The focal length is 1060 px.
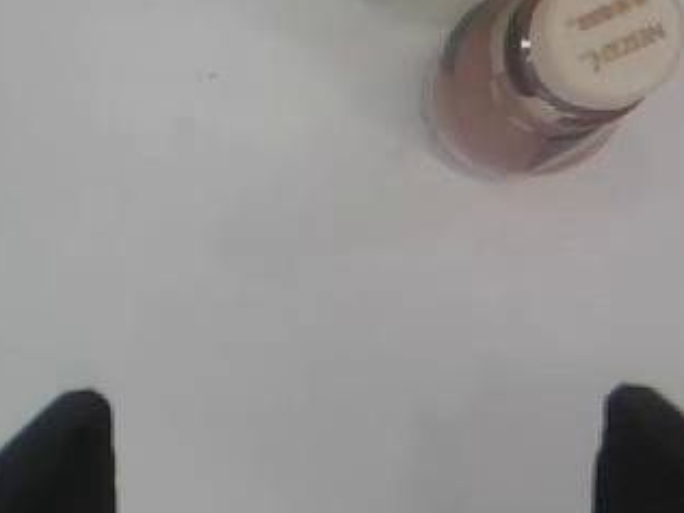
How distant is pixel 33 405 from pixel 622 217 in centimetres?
22.6

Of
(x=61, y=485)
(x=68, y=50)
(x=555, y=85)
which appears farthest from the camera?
(x=68, y=50)

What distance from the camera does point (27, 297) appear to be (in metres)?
0.392

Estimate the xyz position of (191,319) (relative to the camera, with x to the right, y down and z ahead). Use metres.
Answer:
(-0.055, 0.023, 0.393)

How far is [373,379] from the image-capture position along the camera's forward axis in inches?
15.51

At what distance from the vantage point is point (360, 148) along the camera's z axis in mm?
390

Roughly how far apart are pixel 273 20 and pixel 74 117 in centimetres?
8.2

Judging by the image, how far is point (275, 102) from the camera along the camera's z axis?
38.9cm

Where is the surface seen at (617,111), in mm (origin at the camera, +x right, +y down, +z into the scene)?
(62, -33, 240)

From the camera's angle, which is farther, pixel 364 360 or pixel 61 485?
pixel 364 360

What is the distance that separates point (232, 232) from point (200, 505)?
10.0 cm

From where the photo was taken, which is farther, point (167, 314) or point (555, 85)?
point (167, 314)

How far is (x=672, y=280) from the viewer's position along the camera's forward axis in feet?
1.289

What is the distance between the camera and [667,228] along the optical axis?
0.392m

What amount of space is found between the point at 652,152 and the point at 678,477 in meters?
0.310

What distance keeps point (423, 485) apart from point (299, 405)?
0.054m

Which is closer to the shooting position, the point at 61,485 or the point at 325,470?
the point at 61,485

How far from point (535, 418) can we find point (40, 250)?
192mm

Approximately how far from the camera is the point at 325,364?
1.291 ft

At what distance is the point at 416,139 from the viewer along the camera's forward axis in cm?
39.0

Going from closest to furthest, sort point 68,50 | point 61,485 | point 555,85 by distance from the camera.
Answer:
point 61,485 < point 555,85 < point 68,50

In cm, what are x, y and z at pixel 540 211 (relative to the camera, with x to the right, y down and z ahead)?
(7.3, -1.7, 39.2)

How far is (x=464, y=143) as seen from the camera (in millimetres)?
328
